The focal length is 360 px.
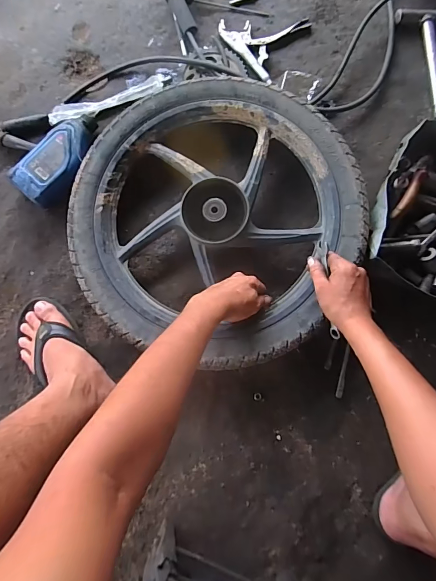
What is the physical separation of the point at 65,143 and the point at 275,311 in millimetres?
532

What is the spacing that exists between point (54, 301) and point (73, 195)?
21.2cm

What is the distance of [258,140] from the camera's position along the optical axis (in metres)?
0.690

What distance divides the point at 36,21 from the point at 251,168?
2.285 ft

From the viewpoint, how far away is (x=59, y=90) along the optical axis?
2.592 feet

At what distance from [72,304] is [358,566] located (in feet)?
2.243

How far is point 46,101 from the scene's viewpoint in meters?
0.787

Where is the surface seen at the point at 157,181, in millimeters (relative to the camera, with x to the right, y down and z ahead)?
(-127, -237, 751)

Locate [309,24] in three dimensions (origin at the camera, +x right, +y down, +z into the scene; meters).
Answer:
(0.215, -0.627, 0.769)

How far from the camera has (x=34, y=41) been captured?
0.834 meters

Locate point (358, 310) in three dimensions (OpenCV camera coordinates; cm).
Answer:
(20.6, 2.4, 53.6)

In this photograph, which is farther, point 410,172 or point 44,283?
point 44,283

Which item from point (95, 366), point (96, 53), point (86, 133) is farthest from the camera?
point (96, 53)

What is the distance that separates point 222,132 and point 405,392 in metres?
0.562

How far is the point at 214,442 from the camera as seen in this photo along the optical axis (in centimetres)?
70.5

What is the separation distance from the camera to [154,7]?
31.40 inches

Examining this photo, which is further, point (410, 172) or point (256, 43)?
point (256, 43)

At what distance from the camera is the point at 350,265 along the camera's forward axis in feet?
1.818

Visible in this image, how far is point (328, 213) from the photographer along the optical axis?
65.5 cm

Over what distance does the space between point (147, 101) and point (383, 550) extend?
0.902 m

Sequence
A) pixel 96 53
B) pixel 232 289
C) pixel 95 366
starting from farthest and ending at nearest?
pixel 96 53 → pixel 95 366 → pixel 232 289

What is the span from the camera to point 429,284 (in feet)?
2.168

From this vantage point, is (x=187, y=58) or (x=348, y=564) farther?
(x=187, y=58)
